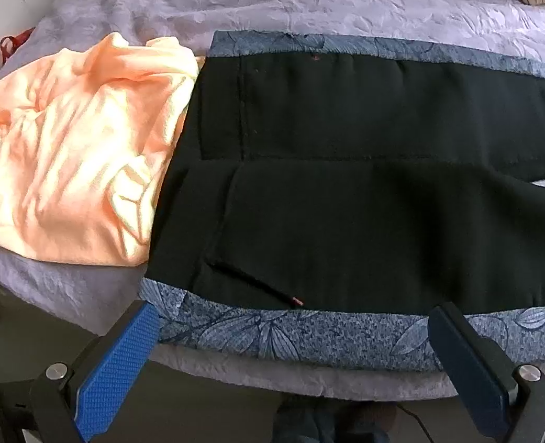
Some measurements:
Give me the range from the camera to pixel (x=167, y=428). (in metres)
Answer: approx. 0.807 m
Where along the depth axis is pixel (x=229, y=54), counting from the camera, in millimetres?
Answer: approx. 346 mm
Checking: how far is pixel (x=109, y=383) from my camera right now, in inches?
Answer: approx. 2.9 in
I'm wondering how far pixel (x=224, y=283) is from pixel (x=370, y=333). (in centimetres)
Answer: approx. 12.3 cm
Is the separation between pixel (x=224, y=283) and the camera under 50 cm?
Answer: yes
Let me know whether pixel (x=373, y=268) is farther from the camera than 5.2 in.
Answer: yes
